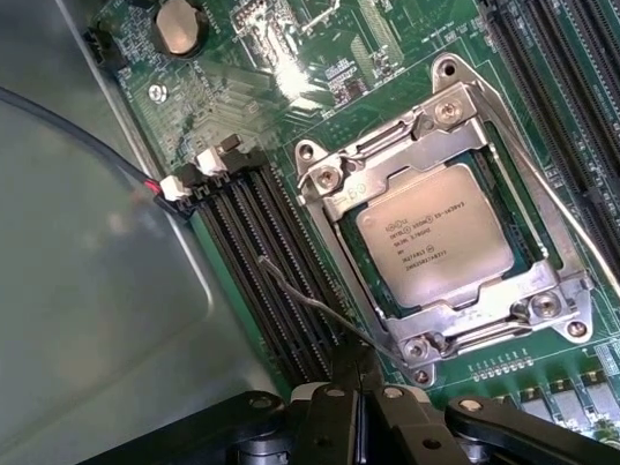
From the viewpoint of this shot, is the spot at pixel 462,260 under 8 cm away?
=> No
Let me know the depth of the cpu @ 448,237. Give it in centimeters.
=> Around 14.8 cm
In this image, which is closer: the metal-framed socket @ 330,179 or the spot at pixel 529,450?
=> The spot at pixel 529,450
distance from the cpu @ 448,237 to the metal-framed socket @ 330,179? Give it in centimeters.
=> Around 4.5 cm
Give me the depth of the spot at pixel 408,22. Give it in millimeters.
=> Around 146 mm
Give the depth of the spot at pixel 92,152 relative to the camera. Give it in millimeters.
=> Around 172 mm
